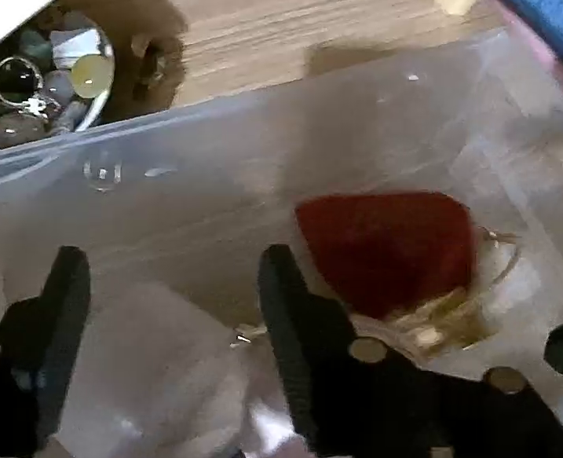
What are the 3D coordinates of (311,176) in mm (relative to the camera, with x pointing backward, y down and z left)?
(-233, -25, -15)

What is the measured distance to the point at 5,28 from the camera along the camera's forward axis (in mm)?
136

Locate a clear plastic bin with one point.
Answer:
[334, 133]

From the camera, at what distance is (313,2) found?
30.4 centimetres

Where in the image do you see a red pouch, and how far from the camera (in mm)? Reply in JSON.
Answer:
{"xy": [389, 250], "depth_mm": 208}

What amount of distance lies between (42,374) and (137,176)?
113mm

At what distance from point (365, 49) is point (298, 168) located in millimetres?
122

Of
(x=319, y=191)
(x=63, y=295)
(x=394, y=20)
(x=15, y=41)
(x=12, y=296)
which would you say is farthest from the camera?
(x=394, y=20)

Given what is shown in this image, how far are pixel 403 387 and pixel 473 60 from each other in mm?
179

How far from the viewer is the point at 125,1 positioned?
23.1 cm

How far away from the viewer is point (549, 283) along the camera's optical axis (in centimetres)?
22.6

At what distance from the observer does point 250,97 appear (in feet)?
0.52

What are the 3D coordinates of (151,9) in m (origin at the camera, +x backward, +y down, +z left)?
(-0.244, -0.123, 0.071)

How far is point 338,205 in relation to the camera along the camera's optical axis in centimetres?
22.3

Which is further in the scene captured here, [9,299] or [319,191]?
[319,191]

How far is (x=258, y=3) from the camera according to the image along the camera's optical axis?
0.28m

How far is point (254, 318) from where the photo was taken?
0.20 m

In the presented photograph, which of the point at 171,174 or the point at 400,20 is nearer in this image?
the point at 171,174

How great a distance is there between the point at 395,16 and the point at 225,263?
8.78 inches

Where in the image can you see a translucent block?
(146, 368)
